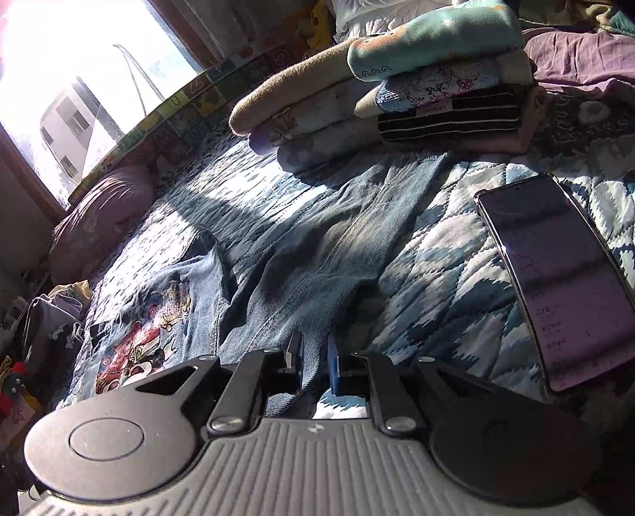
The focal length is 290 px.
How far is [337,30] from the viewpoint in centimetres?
68.8

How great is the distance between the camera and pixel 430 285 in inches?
7.27

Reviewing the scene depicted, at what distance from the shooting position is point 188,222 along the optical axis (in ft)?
1.92

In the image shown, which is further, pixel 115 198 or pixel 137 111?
pixel 137 111

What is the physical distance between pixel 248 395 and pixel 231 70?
183.3 centimetres

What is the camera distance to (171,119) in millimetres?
1436

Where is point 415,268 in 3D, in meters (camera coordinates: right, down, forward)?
(0.072, 0.001, 0.199)

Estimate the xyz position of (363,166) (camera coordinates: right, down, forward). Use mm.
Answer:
(64, -127, 352)

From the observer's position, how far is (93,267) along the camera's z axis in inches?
44.26

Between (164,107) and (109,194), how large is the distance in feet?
2.07

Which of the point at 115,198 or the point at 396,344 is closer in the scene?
the point at 396,344

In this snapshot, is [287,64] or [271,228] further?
[287,64]

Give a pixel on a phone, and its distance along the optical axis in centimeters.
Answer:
(555, 278), 13.0 centimeters

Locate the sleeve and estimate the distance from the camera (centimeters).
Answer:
(317,246), 26.6 centimeters

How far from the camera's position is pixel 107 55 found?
1091 millimetres

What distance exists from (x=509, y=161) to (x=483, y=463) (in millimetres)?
266

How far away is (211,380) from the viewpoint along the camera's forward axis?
79 mm

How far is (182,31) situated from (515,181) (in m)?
1.91

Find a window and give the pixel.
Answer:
(59,79)

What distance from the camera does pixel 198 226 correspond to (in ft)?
1.75
